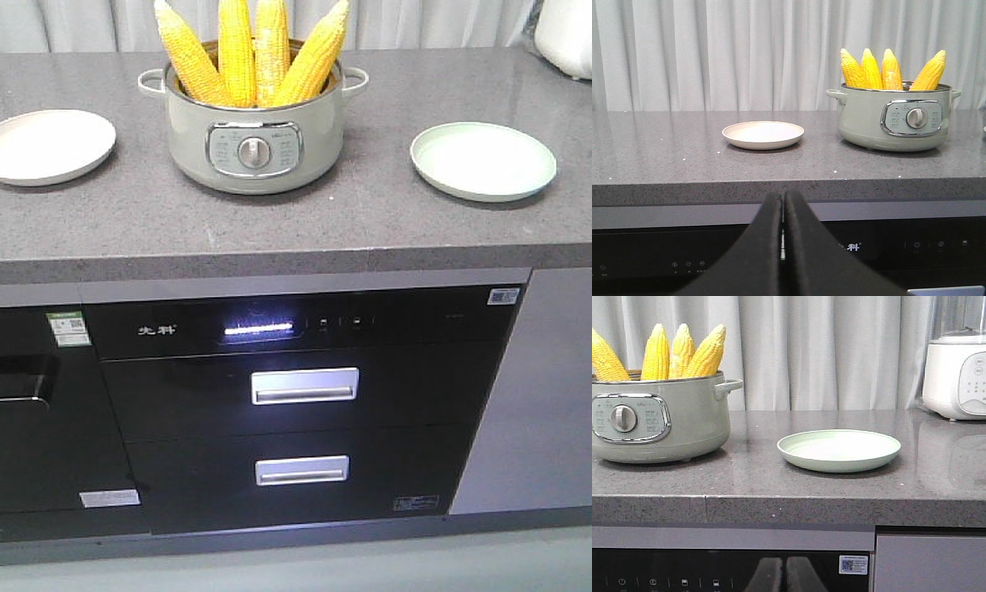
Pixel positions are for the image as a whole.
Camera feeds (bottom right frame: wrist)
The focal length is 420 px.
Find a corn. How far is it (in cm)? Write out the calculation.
Pixel: (656, 354)
Opposite edges: (645, 351), (669, 354)
Size in the image = √((669 − 645)² + (354 − 351)²) = 24 px
True size ≈ 4.4 cm
Distance = focal length × true size ÷ size in the image = 420 × 4.4 ÷ 24 = 77.0 cm
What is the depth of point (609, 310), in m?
1.112
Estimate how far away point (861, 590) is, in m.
0.603
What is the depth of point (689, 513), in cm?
56.3
